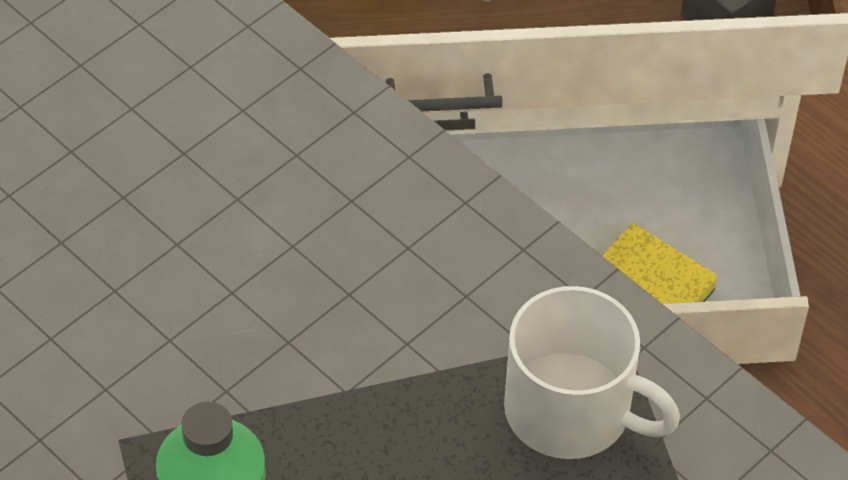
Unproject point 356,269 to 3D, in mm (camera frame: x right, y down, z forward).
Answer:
(-46, 20, 1763)

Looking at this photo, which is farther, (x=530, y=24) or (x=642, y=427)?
(x=530, y=24)

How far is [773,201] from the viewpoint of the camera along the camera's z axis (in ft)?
8.587

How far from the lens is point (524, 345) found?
1688mm

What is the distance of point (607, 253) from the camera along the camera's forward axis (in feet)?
8.656

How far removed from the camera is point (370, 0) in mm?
2396

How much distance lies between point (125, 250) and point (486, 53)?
580mm

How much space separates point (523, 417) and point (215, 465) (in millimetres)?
235

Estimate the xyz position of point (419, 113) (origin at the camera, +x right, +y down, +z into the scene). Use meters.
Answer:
(-0.003, -0.091, 1.845)

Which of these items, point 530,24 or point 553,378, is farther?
point 530,24

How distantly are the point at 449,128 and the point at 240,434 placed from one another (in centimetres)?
104.4

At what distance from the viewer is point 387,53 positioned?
7.372 feet

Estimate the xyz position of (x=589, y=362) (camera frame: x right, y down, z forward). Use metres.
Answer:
(0.111, 0.082, 1.715)

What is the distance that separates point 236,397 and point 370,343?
3.88 inches

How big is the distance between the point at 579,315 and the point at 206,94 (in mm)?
346

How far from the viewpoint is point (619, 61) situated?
7.484 ft

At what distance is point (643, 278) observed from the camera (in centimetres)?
262.1

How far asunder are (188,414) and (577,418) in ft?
0.872

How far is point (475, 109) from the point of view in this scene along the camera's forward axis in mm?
2320

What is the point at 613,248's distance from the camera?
2.642 metres
